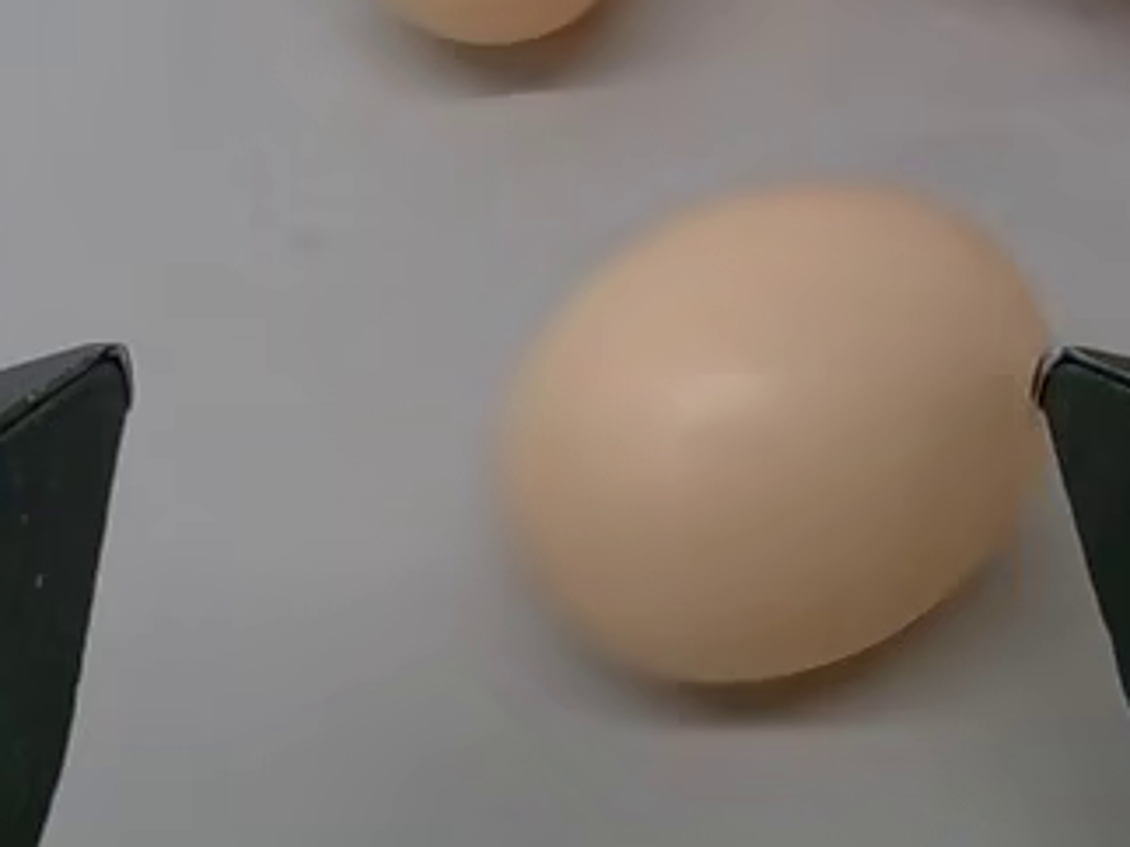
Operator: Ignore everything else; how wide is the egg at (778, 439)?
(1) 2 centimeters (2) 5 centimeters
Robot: 2
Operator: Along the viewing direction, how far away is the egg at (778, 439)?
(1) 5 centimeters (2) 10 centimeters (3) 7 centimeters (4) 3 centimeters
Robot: 2
